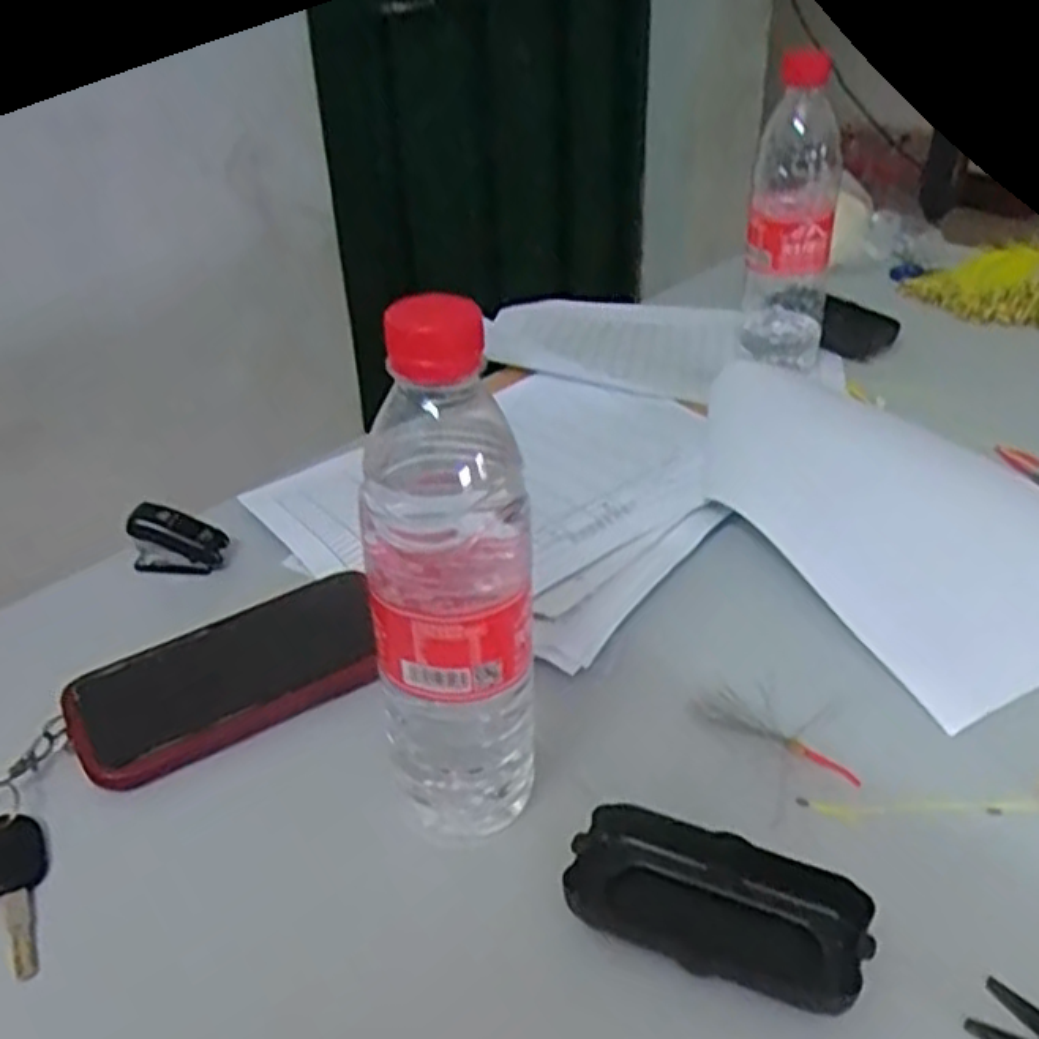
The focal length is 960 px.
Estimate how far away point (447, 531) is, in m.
0.33
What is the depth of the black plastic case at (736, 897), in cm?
37.1
